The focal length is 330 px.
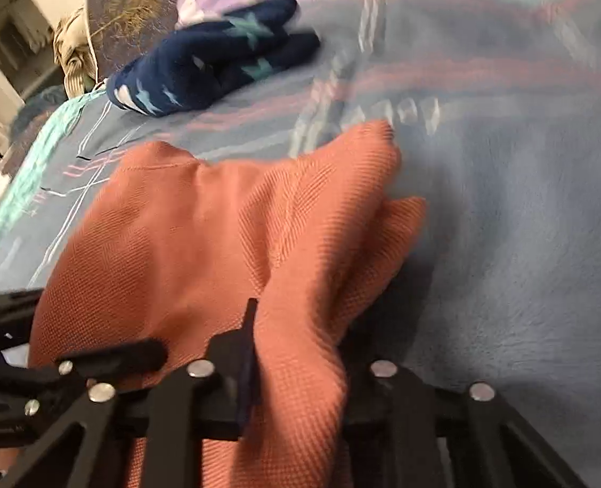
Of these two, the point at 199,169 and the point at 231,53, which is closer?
the point at 199,169

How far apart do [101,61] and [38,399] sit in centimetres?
140.8

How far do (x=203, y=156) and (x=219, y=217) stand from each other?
0.114m

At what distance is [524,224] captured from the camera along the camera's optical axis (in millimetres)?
117

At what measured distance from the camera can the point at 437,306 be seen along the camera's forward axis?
0.118 m

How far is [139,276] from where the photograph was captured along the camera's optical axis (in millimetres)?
144

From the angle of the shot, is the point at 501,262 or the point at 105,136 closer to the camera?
the point at 501,262

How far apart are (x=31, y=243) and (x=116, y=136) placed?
0.704 ft

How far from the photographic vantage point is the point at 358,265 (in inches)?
4.00

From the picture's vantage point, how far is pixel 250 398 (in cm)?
7.7

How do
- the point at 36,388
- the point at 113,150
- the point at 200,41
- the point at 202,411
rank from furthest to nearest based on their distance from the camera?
1. the point at 113,150
2. the point at 200,41
3. the point at 36,388
4. the point at 202,411

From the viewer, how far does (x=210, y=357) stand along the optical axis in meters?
0.086

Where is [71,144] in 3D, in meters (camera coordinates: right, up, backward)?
(-0.516, 0.217, -0.579)

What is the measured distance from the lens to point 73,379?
0.104 meters

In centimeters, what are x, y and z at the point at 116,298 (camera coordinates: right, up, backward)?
(-8.7, -2.7, -13.7)

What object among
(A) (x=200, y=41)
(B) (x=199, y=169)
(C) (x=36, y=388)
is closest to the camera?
(C) (x=36, y=388)

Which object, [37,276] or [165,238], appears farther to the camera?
[37,276]

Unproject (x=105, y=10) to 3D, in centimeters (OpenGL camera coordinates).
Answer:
(-77.2, 91.0, -87.2)

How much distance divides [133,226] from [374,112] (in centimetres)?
16.2

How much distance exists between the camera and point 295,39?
1.136 ft

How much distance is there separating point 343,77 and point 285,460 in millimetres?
256

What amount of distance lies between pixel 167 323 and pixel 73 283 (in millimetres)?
53

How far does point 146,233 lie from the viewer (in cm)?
15.3
